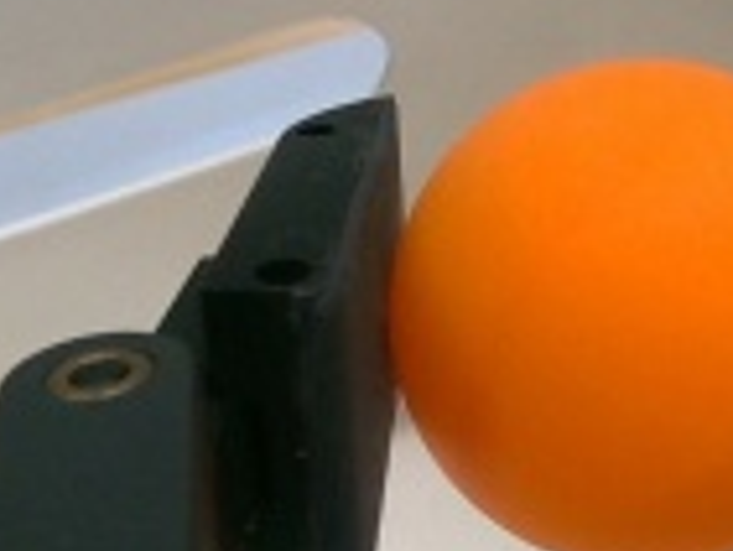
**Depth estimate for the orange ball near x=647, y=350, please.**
8.2cm.

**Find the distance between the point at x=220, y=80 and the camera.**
32.4cm.

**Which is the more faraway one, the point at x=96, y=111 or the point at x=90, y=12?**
The point at x=96, y=111.

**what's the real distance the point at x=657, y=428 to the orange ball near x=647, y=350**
0.6cm.

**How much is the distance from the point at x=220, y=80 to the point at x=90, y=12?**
15.3cm.

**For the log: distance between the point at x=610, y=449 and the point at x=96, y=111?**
26.3cm.

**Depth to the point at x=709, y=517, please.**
8.6cm.

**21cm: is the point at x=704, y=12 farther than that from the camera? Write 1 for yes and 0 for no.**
0

